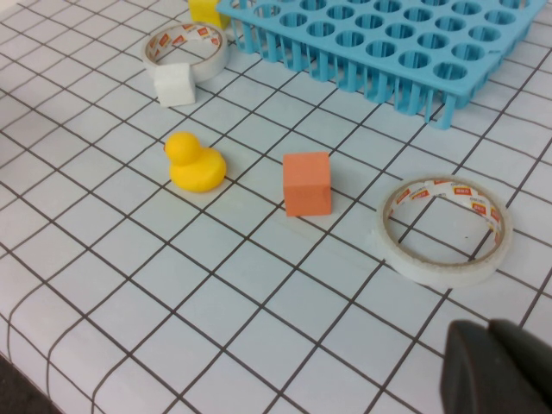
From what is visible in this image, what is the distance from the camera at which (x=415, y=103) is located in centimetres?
46.3

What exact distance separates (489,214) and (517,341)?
31.3cm

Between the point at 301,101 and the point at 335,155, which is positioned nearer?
the point at 335,155

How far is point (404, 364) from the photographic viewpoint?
1.080ft

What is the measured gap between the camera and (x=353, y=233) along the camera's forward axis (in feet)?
1.31

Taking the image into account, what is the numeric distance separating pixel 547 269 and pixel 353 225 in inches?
5.38

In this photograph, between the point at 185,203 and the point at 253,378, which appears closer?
the point at 253,378

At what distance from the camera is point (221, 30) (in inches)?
23.15

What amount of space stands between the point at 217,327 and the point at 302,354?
0.06m

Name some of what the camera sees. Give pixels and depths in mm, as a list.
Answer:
- rack (392, 47): 474 mm
- tape roll (444, 228): 394 mm

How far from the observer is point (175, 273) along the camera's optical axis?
0.39 metres

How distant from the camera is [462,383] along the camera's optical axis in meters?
0.10

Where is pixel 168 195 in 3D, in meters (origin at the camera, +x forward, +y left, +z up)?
(0.441, 0.085, 0.015)

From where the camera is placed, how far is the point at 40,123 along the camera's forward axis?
1.716ft

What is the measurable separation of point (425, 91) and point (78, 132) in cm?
32.7

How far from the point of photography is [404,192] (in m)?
0.40

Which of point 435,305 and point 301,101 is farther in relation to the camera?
point 301,101

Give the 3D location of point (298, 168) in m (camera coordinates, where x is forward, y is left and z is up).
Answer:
(0.399, -0.023, 0.034)
